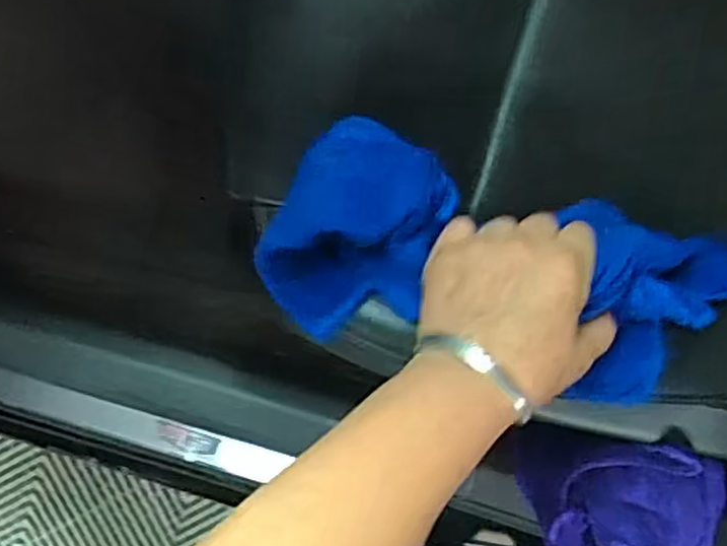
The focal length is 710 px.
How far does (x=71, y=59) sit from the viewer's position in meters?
0.72

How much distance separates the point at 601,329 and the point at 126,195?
0.54 m

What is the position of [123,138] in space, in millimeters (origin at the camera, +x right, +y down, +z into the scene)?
(-232, -131, 745)

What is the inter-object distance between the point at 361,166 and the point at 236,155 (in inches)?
3.33

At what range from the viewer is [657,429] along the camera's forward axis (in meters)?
0.47

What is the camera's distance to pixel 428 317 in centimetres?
35.8

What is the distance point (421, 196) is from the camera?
1.231ft

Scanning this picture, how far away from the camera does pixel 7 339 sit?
0.61 meters

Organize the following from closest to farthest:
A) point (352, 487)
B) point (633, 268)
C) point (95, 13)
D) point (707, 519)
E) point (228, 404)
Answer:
point (352, 487) < point (633, 268) < point (707, 519) < point (228, 404) < point (95, 13)

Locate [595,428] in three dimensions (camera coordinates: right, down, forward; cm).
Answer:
(16.7, 11.1, 48.8)

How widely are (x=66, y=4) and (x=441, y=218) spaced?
49.1 centimetres

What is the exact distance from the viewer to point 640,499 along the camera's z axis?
17.80 inches

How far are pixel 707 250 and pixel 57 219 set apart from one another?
0.59m

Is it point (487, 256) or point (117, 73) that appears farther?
point (117, 73)

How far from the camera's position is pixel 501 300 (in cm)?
33.6

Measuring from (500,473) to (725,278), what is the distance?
0.728ft

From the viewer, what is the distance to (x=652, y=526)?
1.445 feet

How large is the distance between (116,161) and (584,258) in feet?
1.78

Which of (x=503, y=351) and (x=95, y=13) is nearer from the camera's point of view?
(x=503, y=351)

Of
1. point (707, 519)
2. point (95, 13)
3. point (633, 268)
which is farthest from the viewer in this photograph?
point (95, 13)

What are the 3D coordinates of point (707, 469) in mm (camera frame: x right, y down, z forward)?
(244, 139, 472)

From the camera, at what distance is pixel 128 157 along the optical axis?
74.8cm

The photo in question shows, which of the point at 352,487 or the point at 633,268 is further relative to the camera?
the point at 633,268
